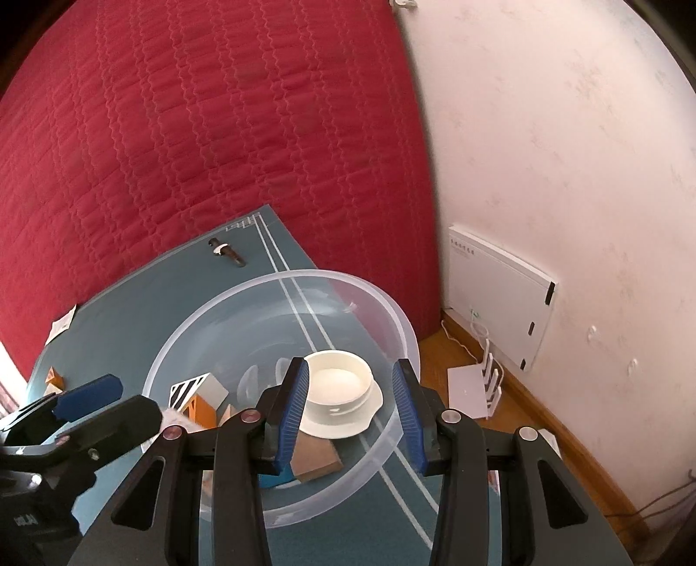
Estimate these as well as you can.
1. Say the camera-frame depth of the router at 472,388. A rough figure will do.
85 centimetres.
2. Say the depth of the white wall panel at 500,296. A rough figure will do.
70 centimetres.
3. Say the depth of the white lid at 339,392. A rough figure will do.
15 centimetres.
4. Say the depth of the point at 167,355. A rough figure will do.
21 centimetres.
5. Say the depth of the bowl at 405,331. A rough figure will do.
18 centimetres.
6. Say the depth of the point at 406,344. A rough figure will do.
17 centimetres.
